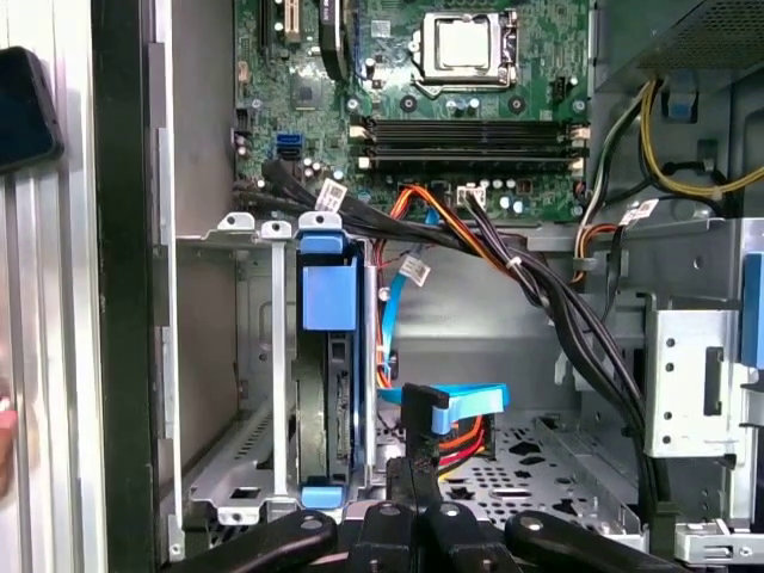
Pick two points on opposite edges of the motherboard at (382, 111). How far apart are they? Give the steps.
Actual span ~ 24.1 cm
Edge pixels: (236, 111), (587, 111)
Span in pixels = 587 - 236 = 351 px
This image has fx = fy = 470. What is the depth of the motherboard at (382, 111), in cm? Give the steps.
Distance from the camera = focal length * actual span / span in pixels = 470 * 24.1 / 351 = 32.3 cm
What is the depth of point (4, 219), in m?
0.347
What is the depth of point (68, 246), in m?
0.348
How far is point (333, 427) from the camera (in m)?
0.202
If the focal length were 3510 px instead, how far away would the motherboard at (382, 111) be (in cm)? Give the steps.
Distance from the camera = focal length * actual span / span in pixels = 3510 * 24.1 / 351 = 241.0 cm
